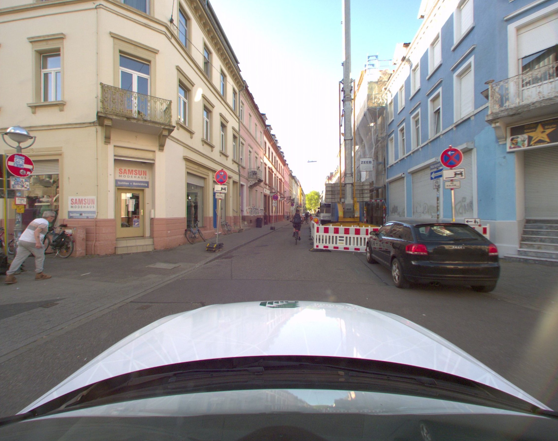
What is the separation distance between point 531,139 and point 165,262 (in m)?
11.8

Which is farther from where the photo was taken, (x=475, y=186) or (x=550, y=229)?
(x=475, y=186)

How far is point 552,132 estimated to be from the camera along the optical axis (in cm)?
674

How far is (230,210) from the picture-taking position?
17.2m

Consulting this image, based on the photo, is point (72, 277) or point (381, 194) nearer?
point (72, 277)

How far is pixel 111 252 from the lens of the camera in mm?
8479

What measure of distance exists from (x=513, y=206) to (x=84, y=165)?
47.5ft

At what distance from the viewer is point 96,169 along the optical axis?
27.1ft

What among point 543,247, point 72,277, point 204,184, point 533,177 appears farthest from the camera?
point 204,184

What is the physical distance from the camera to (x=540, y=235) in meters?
7.55

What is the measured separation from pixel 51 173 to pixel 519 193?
1679cm

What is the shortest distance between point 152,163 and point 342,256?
8.56 metres

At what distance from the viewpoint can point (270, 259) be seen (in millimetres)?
8280

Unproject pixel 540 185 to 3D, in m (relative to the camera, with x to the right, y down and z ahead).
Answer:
(8.60, -1.16, 7.92)

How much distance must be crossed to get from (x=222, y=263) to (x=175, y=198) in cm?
433

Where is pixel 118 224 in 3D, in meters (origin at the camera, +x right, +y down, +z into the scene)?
(-6.51, 0.16, 9.57)

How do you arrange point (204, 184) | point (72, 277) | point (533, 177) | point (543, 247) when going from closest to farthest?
point (72, 277) → point (543, 247) → point (533, 177) → point (204, 184)

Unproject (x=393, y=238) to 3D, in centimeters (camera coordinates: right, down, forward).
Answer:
(263, 40, 556)

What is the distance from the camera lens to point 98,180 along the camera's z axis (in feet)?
27.2

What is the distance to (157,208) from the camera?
30.9ft

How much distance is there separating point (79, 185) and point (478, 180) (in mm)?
14416

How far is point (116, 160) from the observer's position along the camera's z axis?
9.23 m

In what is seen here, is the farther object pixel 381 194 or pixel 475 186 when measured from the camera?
pixel 381 194
